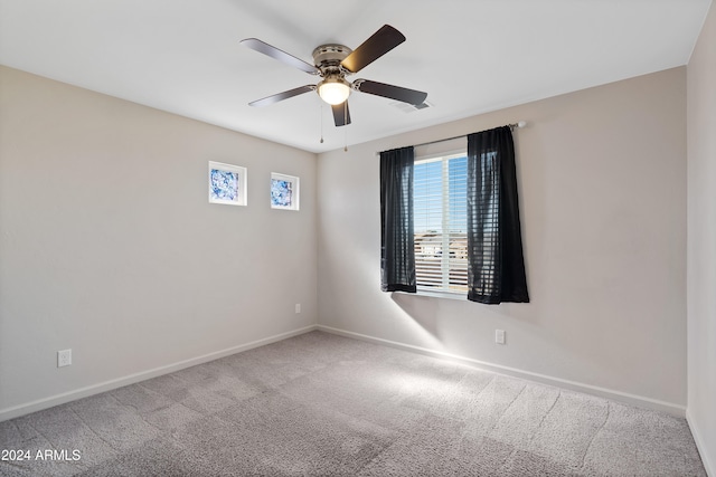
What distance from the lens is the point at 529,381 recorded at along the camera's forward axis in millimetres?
3152

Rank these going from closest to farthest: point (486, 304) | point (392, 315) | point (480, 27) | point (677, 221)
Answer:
point (480, 27)
point (677, 221)
point (486, 304)
point (392, 315)

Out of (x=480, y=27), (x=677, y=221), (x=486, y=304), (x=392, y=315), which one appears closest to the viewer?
(x=480, y=27)

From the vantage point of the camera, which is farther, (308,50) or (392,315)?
(392,315)

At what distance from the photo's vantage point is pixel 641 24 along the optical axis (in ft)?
6.70

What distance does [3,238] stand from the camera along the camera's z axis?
2502 millimetres

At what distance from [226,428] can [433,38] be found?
2955mm

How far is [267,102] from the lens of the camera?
99.1 inches

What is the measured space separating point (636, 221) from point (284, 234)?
12.0 ft

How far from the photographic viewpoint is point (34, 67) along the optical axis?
2.53 metres

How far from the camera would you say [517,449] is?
84.4 inches

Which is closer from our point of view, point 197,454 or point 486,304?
point 197,454

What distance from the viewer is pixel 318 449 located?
2152mm

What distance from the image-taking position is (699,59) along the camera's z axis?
2.15m

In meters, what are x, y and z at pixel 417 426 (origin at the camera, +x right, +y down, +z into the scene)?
(0.42, 1.32, 2.41)

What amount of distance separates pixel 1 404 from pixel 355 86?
132 inches

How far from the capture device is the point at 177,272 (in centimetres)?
349

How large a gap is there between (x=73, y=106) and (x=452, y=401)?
3905mm

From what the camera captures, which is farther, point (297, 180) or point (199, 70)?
point (297, 180)

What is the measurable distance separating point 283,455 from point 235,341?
2.13 metres

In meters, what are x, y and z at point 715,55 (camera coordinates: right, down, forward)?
(1.91, -0.98, 1.84)

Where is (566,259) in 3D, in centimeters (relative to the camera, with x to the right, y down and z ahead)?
(181, 18, 299)

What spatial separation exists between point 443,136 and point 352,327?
2.63 m
